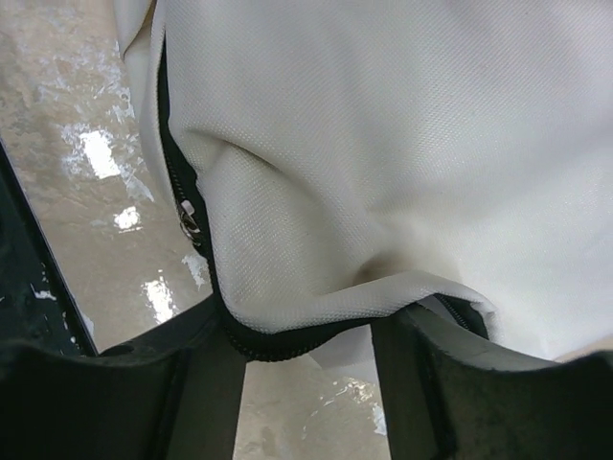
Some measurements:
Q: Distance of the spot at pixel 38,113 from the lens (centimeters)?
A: I'd say 21.3 cm.
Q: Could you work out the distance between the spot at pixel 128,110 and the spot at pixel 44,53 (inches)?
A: It's about 2.2 in.
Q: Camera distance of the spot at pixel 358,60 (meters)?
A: About 0.116 m from the camera.
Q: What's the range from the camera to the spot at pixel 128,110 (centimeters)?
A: 22.3 cm.
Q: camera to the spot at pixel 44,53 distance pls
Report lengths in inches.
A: Somewhere near 8.4 in.
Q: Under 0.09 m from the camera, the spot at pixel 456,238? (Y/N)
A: N
